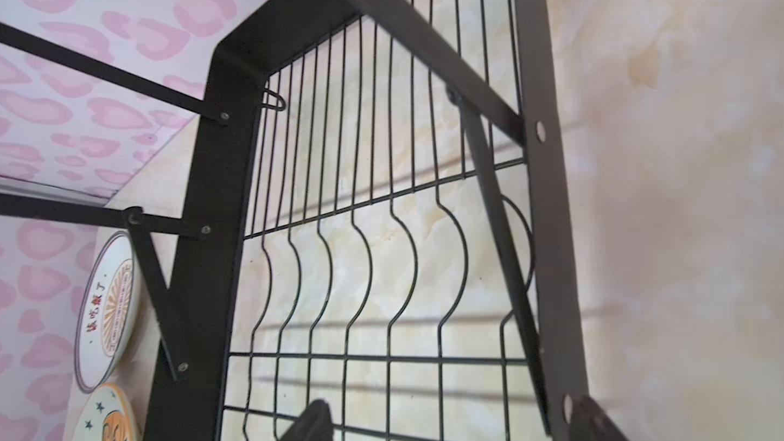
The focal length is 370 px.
Relative to my fingers, the dish rack at <378, 193> is on my left.
Measured along the approach axis, the fingertips are short of the dish rack at <378, 193> by 18.2 cm.
